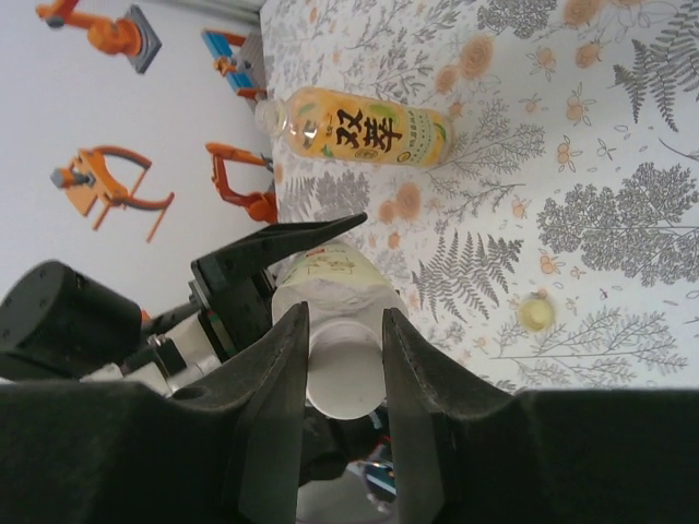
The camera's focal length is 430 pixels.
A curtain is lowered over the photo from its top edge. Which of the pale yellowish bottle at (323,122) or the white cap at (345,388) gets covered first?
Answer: The pale yellowish bottle.
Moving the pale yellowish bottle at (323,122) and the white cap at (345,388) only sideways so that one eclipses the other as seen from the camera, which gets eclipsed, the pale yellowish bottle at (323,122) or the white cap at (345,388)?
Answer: The pale yellowish bottle.
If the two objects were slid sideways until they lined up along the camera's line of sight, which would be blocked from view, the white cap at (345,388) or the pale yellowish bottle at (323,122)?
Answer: The pale yellowish bottle.
